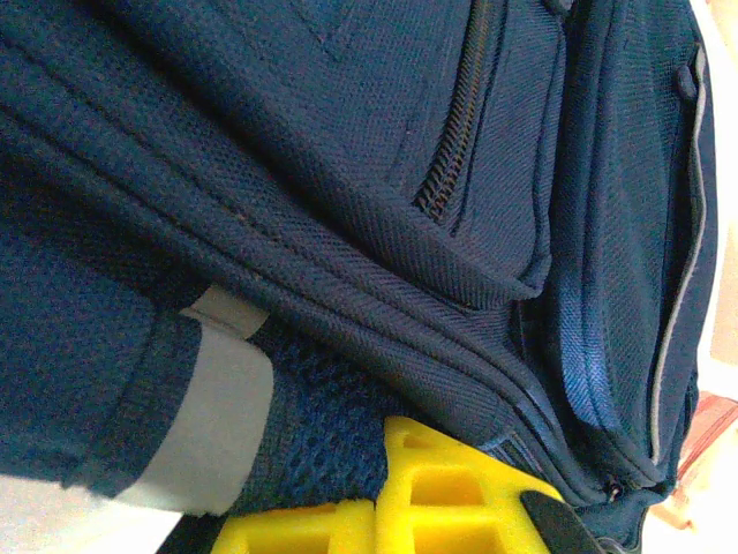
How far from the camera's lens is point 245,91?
0.060m

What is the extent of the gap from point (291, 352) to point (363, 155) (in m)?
0.036

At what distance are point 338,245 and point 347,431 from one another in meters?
0.029

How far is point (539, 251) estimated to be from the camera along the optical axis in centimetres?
11.7

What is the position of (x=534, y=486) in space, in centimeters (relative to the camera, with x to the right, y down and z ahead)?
(2.4, 3.0, 6.5)

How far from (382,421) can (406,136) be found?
0.176ft

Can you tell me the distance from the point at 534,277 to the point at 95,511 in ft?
0.460

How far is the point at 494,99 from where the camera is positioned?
10.6 cm

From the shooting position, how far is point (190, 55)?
0.187ft

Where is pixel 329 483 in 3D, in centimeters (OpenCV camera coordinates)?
(-0.6, 2.9, 6.3)

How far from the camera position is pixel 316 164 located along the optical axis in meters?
0.068

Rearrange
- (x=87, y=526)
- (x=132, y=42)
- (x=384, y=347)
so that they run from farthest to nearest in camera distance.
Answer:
(x=87, y=526) → (x=384, y=347) → (x=132, y=42)

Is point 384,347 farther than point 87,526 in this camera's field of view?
No

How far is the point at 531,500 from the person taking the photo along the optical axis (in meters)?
0.061

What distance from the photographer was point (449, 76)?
0.095 metres

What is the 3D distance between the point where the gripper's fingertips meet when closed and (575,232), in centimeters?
7.7

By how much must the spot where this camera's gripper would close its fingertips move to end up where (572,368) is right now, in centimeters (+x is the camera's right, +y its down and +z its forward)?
(5.5, -0.9, 3.2)

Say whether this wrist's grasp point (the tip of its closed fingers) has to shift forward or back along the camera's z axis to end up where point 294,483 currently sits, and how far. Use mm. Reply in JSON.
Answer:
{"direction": "back", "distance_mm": 34}

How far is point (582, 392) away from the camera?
0.127m

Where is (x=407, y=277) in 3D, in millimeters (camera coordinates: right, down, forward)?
(7, 0, 86)

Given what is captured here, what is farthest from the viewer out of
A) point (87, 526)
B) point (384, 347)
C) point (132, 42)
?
point (87, 526)

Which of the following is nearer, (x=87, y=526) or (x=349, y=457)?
(x=349, y=457)

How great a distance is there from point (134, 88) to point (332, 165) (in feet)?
0.091

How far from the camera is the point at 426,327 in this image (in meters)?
0.087

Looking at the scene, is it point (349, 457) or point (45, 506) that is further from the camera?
point (45, 506)

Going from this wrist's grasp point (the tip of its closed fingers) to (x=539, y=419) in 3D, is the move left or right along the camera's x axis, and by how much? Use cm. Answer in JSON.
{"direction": "right", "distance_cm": 4.0}

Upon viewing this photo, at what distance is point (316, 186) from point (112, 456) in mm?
44
